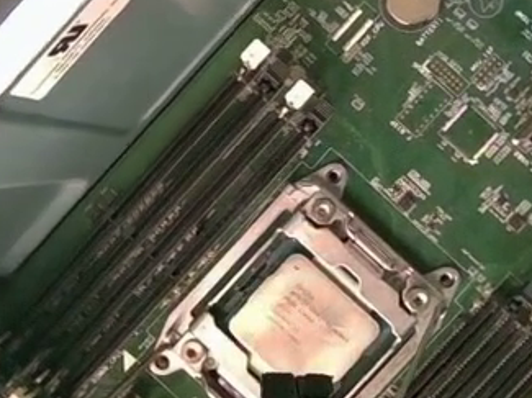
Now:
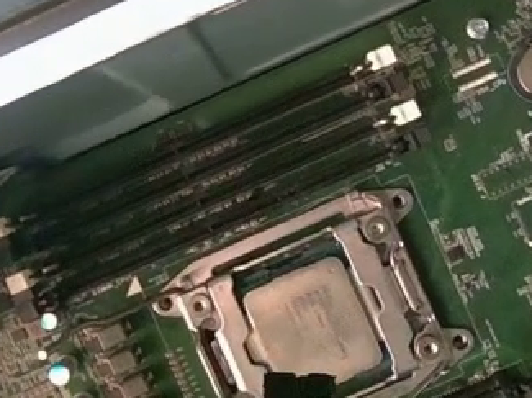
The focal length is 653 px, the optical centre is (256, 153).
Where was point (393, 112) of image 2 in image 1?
[288, 98]
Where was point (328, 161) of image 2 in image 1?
[252, 167]
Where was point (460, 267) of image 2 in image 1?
[417, 212]
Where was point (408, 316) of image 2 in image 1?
[387, 278]
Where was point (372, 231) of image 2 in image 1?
[320, 215]
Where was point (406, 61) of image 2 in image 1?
[285, 45]
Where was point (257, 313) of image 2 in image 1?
[247, 335]
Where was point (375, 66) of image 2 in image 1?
[253, 63]
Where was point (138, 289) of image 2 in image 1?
[132, 360]
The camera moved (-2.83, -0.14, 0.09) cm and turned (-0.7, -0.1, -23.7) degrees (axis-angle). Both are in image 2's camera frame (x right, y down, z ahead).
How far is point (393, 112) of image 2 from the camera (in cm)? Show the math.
In image 1: (288, 98)
Lens distortion: small
Corrected for the turn = (288, 98) rotated by (0.7, 0.1, 23.7) degrees = (310, 108)
Parallax in x = 310 - 393 = -83 px
Pixels from centre = 310 - 256 = 54 px
Depth = (focal length * move right - pixels from centre * move ahead) / parallax = (653 * (-2.83) - 54 * 0.09) / (-83) = (-1847.99 - 4.86) / (-83) = -1852.85 / (-83) = 22.3 cm
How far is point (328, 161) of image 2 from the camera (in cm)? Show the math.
In image 1: (252, 167)
Lens distortion: small
Corrected for the turn = (252, 167) rotated by (0.7, 0.1, 23.7) degrees = (249, 157)
Parallax in x = 249 - 328 = -79 px
Pixels from centre = 249 - 256 = -7 px
Depth = (focal length * move right - pixels from centre * move ahead) / parallax = (653 * (-2.83) - (-7) * 0.09) / (-79) = (-1847.99 - (-0.63)) / (-79) = -1847.36 / (-79) = 23.4 cm
